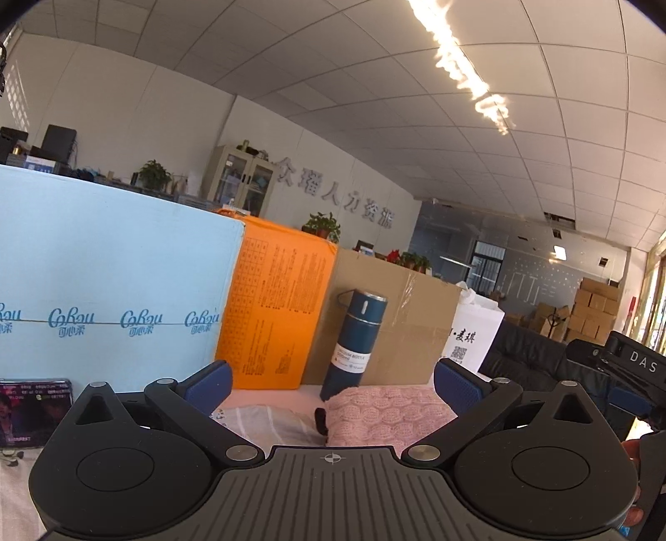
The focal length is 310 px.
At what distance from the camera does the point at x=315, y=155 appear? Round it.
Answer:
4.5 meters
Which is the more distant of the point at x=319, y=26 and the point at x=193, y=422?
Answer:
The point at x=319, y=26
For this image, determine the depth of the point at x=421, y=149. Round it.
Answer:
3.7 meters
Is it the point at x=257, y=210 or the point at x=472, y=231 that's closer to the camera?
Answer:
The point at x=257, y=210
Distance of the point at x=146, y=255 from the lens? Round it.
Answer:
0.3 meters
